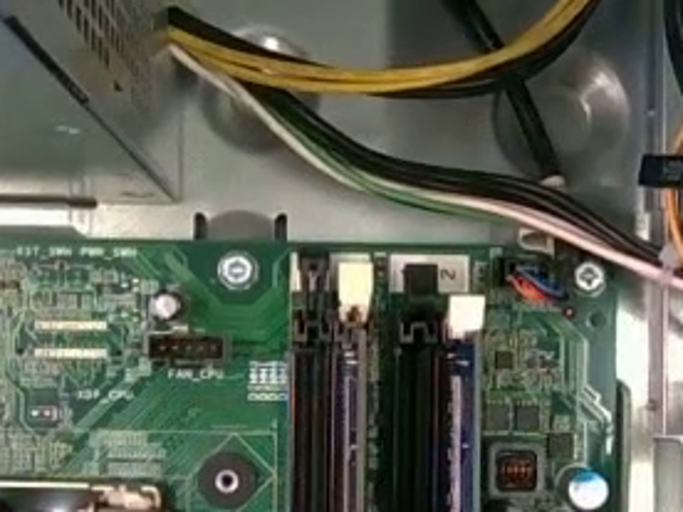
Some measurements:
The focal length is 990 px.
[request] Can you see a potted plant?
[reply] no
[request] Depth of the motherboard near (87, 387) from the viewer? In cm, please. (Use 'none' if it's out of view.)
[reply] 19.8 centimetres
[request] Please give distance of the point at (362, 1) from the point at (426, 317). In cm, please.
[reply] 7.3 centimetres
